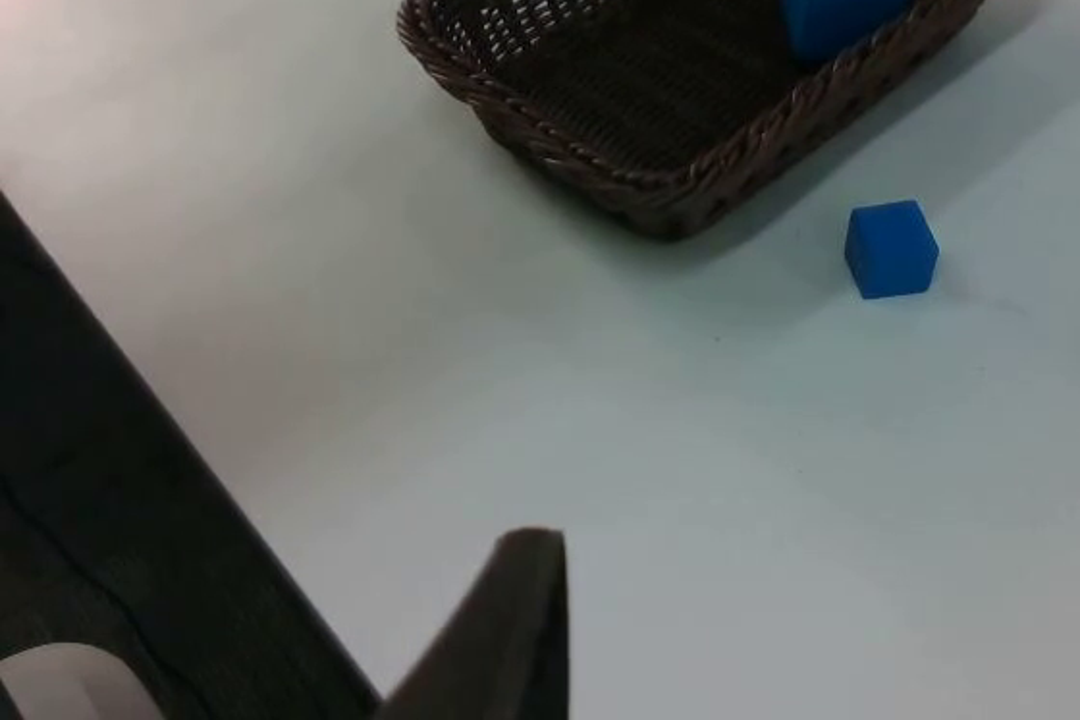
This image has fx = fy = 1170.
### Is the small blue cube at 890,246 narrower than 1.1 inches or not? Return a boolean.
false

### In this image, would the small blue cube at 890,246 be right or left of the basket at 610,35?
right

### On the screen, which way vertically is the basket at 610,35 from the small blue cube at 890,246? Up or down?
up

